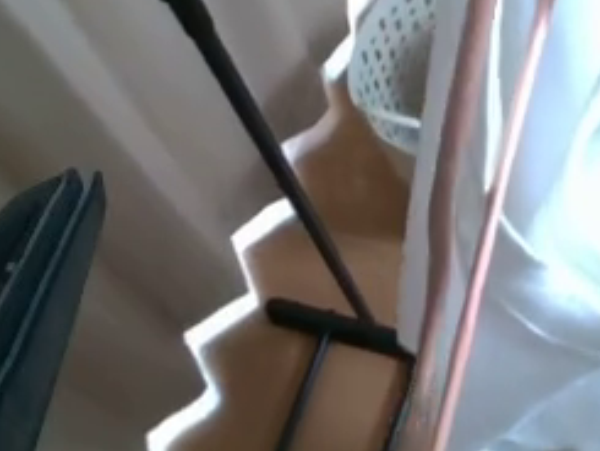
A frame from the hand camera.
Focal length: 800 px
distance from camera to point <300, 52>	124.7 centimeters.
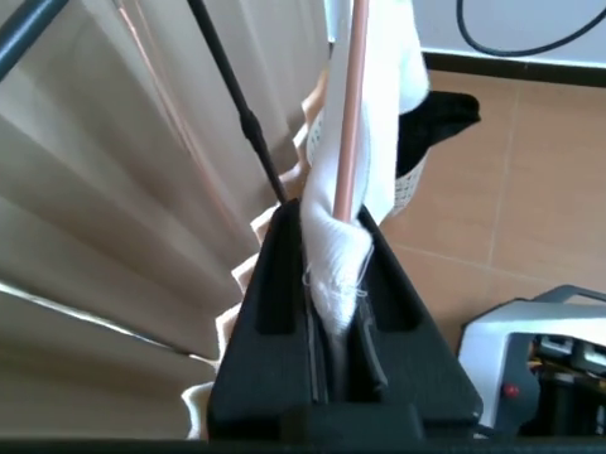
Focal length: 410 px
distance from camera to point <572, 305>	102.0 centimeters.
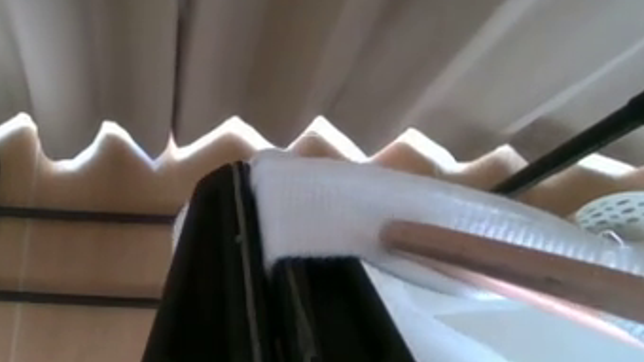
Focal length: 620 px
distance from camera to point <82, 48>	90.2 centimeters.
